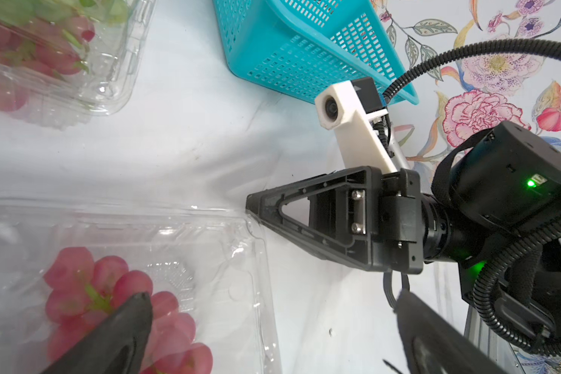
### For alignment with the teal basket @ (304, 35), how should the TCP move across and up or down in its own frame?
0.026 meters to the right and 0.082 meters up.

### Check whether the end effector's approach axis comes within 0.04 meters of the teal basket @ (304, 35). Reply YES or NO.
NO.

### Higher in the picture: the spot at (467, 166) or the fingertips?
The spot at (467, 166).

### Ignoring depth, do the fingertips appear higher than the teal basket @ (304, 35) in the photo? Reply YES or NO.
NO.

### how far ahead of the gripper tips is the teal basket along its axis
0.182 meters.

